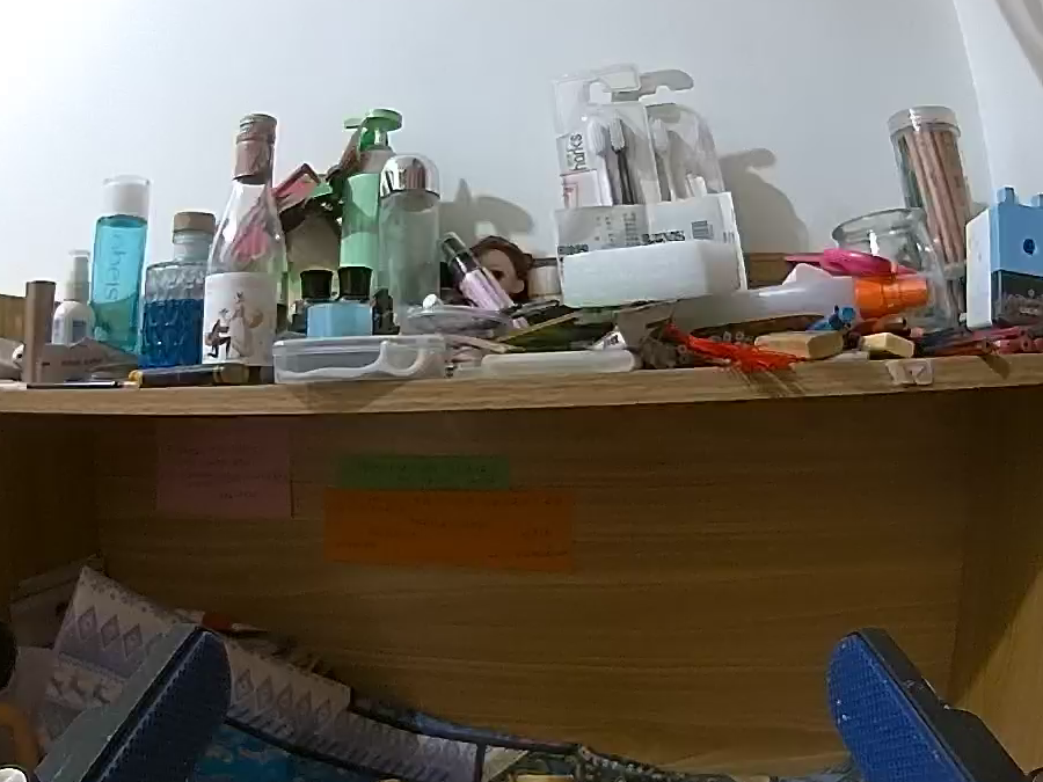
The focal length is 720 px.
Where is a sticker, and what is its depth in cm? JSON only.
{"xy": [387, 528], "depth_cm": 57.3}
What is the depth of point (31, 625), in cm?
51.1
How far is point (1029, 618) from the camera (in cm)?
36.9
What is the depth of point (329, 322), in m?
0.355
